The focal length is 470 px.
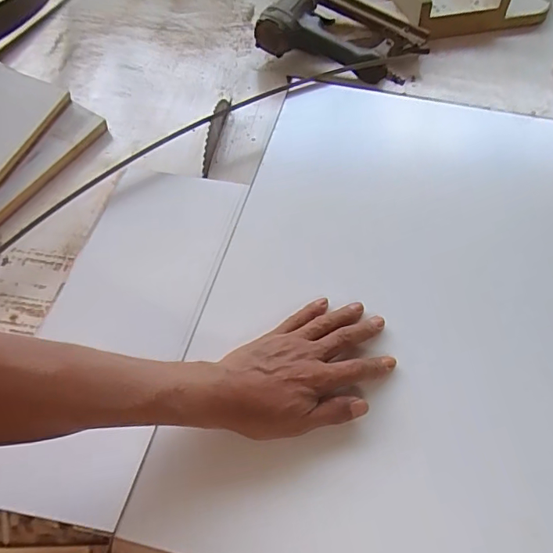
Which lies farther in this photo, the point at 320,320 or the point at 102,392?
the point at 320,320

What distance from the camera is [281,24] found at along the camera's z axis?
2.178 ft

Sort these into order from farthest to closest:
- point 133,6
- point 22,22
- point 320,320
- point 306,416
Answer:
point 133,6, point 22,22, point 320,320, point 306,416

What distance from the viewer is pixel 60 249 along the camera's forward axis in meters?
0.531

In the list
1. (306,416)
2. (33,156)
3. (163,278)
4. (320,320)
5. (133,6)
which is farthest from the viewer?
(133,6)

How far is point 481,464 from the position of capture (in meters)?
0.455

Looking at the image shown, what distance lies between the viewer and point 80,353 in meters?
0.318

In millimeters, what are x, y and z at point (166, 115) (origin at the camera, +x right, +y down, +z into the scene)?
(-152, -224, 659)

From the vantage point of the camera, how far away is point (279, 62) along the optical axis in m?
0.703

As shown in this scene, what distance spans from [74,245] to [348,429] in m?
0.359

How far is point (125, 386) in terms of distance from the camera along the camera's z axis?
32.0 cm

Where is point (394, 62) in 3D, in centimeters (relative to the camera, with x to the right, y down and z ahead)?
(17.2, -31.2, 67.8)

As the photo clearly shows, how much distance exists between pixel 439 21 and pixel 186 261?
55.3cm

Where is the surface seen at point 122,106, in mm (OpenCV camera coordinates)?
(-214, -236, 663)

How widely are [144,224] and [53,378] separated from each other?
27.4 centimetres

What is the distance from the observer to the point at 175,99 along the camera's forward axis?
0.672 metres

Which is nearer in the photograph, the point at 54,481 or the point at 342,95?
the point at 54,481

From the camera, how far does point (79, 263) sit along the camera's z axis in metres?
0.519

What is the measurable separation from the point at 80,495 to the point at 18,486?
0.167 feet

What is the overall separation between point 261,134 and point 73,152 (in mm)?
244

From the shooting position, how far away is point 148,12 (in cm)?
77.6

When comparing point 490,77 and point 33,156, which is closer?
point 33,156

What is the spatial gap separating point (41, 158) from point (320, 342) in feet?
1.412
